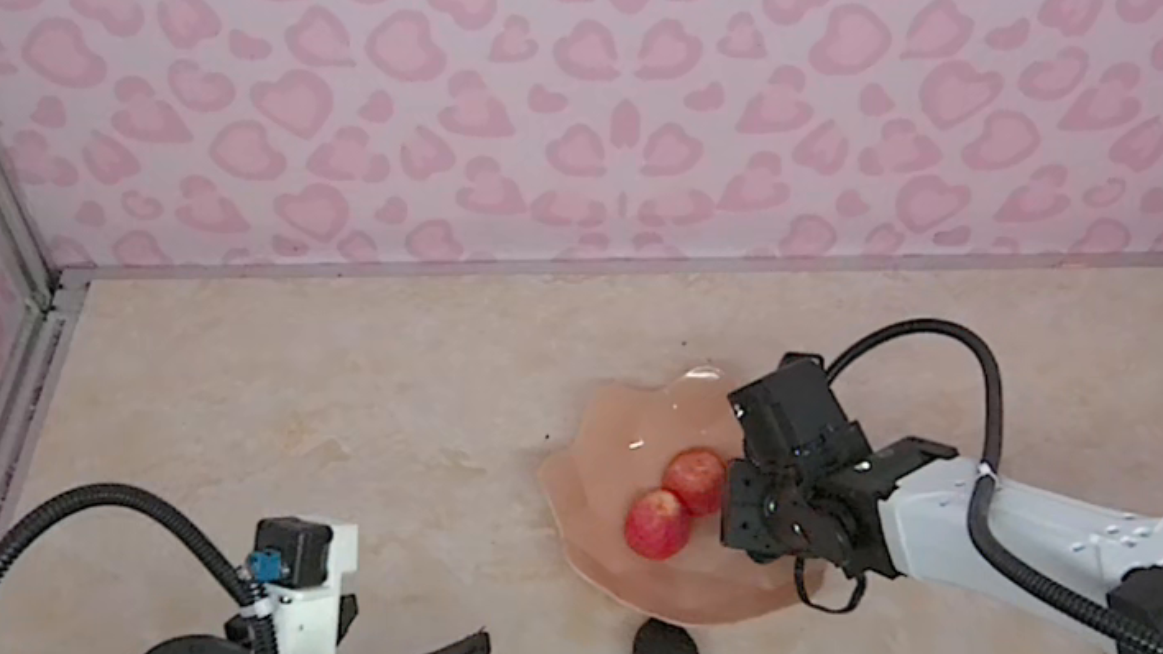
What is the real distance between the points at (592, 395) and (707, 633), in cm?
22.3
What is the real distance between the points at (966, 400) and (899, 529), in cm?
47.8
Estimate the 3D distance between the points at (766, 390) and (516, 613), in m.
0.324
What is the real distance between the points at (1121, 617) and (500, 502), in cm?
61.1
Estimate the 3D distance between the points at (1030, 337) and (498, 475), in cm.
53.1
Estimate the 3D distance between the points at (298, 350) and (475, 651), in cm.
58.0
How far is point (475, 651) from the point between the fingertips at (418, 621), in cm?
5.5
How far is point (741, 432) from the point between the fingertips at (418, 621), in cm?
25.0
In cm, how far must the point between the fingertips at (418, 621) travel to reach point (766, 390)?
26.2
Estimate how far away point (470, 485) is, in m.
1.077
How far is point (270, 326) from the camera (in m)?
1.206
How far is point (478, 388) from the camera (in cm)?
114.5
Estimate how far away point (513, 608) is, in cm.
99.8
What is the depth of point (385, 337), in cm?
118.5
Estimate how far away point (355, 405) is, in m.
1.131
